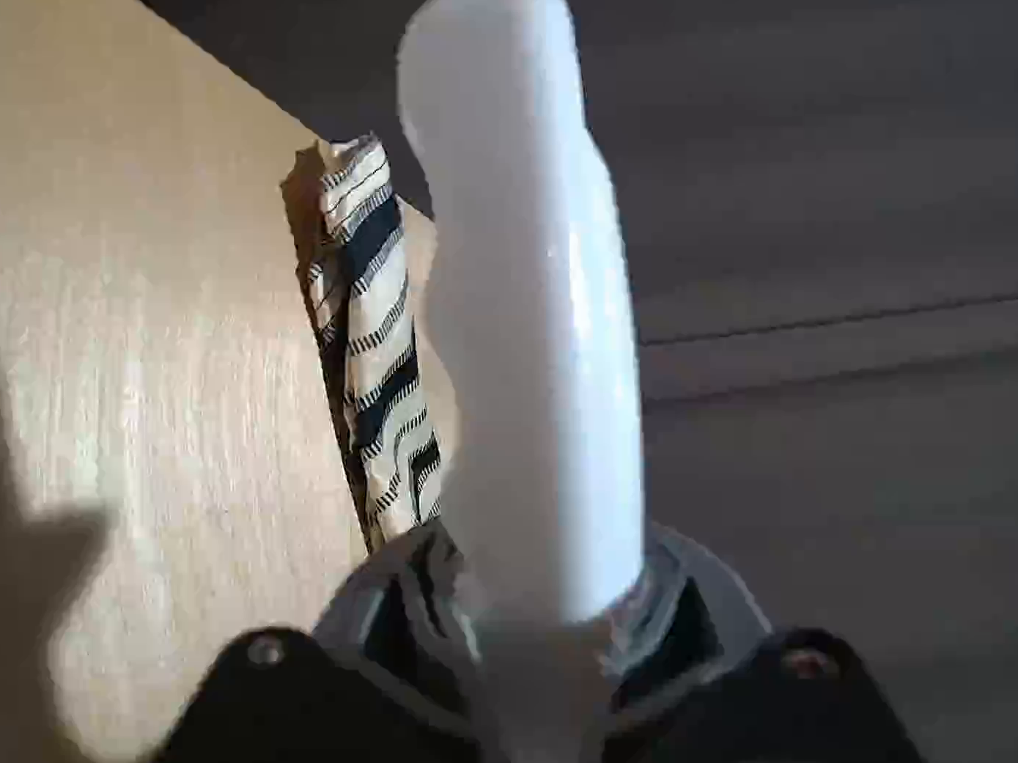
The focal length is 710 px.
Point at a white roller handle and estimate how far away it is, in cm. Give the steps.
Pixel: (527, 327)
Edges: (426, 311), (627, 288)
Size in pixels = √((627 - 426)² + (311 - 288)²) = 202 px
Physical size ≈ 2.6 cm
Distance from the camera = focal length × physical size / size in pixels = 710 × 2.6 / 202 = 9.1 cm
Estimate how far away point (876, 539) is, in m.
0.961
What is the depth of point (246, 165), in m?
0.212
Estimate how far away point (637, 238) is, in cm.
103.2
